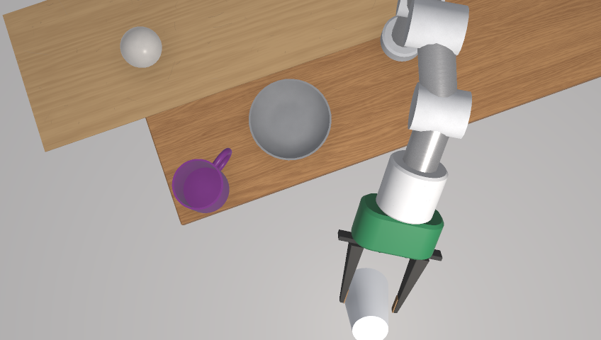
Which is closer to where the photo was taken from, the cup at (x=368, y=304) or the bowl at (x=290, y=119)?

Should be the cup.

What's nearer the camera in this picture, the mug at (x=202, y=183) or point (x=341, y=173)?

That's the mug at (x=202, y=183).

What distance is the ball at (x=141, y=47) from the camera at? [inches]

The camera is 42.8 inches from the ball at (x=141, y=47).

Point (x=592, y=200) is how far from the bowl at (x=290, y=119)? [inches]

It comes to 38.3 inches.

Depth estimate for point (x=376, y=171), please. [inches]

I'd say 68.4 inches.

